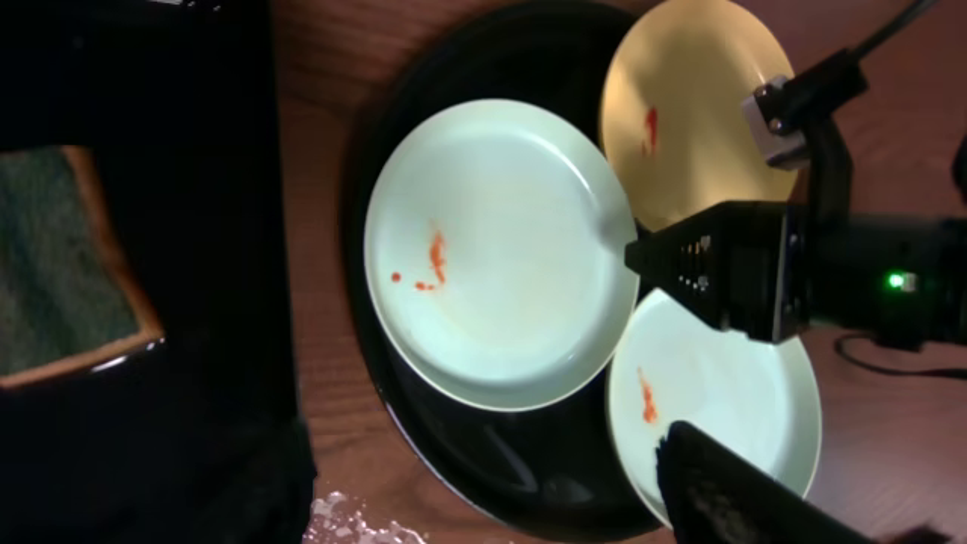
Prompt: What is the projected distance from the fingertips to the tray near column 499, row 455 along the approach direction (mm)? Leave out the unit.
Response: 146

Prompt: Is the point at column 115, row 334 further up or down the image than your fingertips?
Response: up

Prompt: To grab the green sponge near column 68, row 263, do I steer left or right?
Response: left

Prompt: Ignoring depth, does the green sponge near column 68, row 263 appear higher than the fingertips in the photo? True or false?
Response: true

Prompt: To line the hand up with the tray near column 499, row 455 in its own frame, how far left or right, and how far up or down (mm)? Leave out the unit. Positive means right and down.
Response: 7, 157

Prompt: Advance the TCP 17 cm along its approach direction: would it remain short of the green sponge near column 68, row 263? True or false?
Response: false

